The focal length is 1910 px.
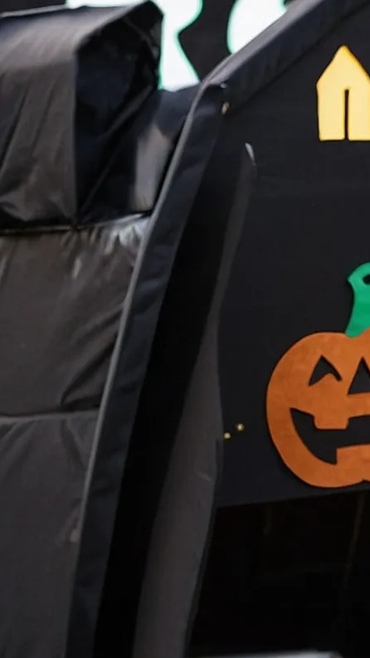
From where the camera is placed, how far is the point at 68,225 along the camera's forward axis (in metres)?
4.64

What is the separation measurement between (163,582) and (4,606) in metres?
0.58

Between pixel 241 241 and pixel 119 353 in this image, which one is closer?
pixel 119 353

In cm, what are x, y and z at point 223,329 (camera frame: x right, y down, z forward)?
(10, 0, 506)

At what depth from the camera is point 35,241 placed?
4749 mm

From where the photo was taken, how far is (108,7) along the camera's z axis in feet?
15.7

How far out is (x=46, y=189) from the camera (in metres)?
4.68

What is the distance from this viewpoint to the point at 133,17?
4738 millimetres

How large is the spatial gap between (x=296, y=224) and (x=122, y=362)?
1.14 m

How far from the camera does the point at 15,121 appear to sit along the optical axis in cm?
479

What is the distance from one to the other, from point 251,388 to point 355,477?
420 mm

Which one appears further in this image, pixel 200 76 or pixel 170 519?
pixel 200 76

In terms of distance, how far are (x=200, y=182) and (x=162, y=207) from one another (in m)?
0.14

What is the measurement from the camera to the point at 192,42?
5658 millimetres

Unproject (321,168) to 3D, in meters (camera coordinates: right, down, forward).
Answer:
(0.37, -0.43, 5.21)

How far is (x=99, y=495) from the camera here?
4.22m

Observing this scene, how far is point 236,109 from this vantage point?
4964mm

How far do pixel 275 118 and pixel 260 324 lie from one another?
0.54m

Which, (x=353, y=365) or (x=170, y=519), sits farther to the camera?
(x=353, y=365)

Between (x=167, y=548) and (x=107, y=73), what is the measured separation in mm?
1207

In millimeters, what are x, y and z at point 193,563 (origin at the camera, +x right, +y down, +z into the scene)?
(18, 502, 4076)
